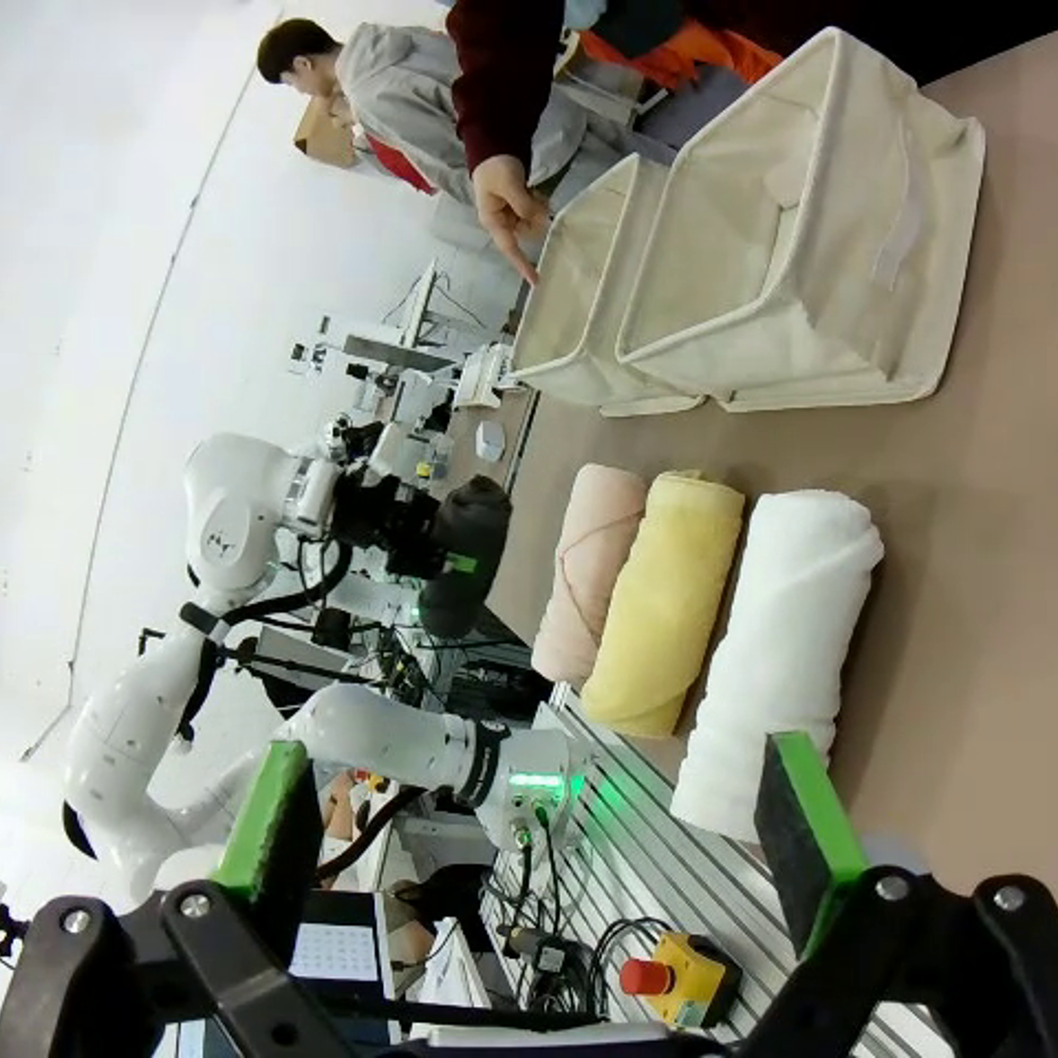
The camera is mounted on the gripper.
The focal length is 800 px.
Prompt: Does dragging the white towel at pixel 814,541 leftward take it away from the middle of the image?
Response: no

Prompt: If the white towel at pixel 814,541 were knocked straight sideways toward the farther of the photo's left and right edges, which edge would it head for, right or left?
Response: left

